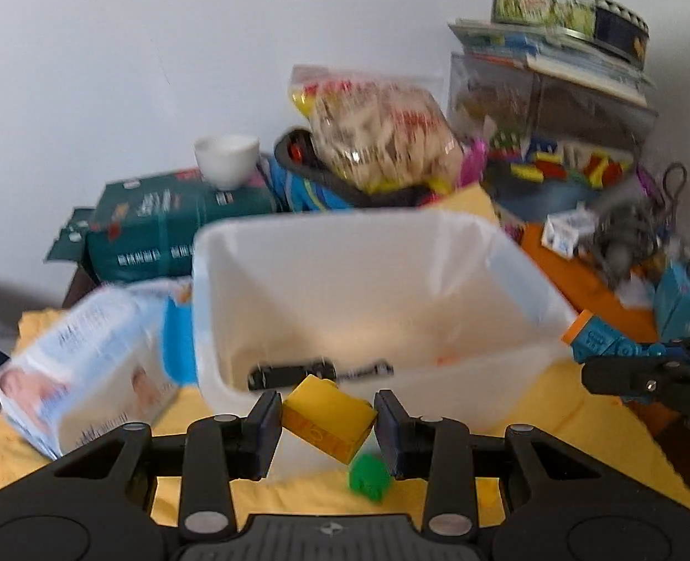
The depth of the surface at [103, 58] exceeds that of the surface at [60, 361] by 9.6 in.
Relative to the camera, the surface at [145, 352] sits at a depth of 11.3 in.
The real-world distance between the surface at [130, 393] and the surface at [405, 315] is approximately 10.7 in.
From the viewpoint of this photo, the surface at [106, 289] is 12.8 in away.
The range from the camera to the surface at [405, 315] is 16.6 in.
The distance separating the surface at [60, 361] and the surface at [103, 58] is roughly 19.6 in.
